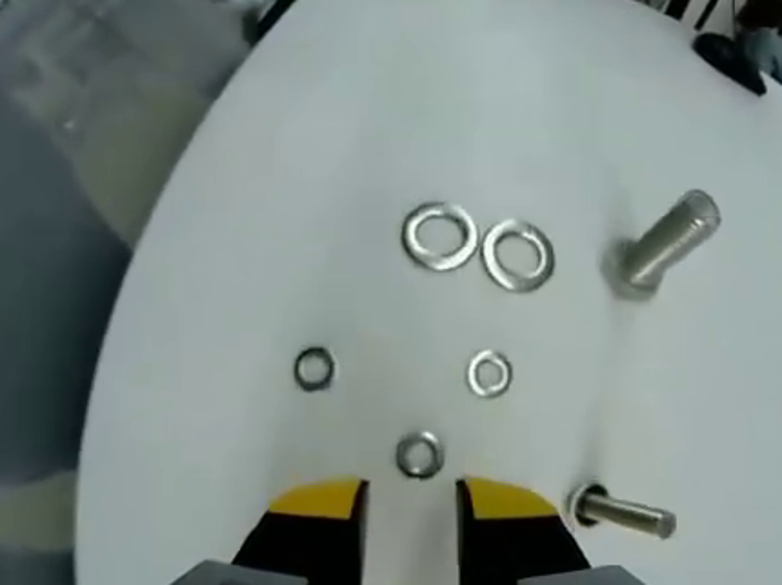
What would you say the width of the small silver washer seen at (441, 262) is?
0.034 metres

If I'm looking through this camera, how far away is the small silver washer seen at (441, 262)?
0.169 metres

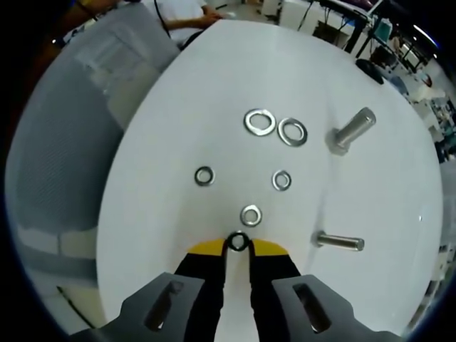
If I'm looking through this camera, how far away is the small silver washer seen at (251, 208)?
0.129 metres

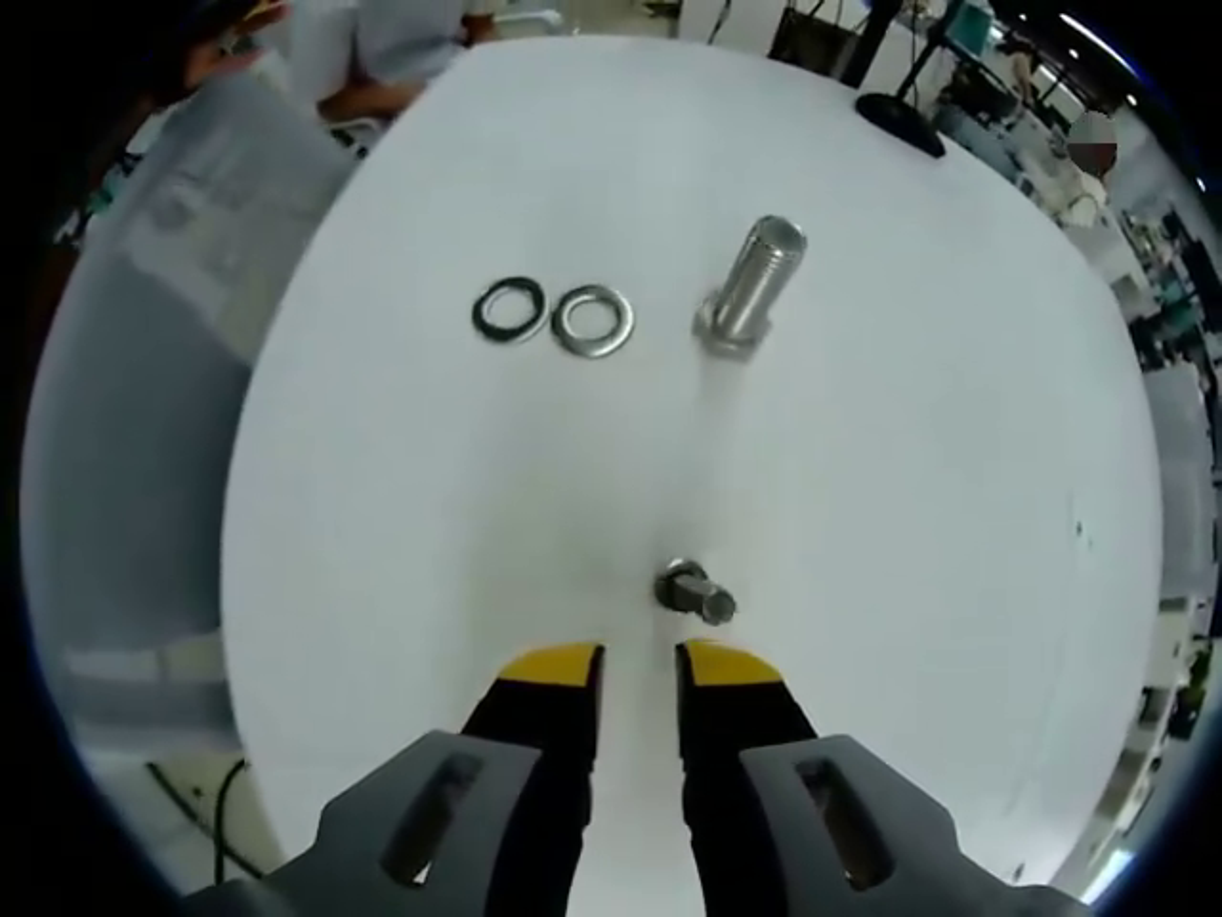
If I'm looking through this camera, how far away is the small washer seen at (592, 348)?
0.162 metres

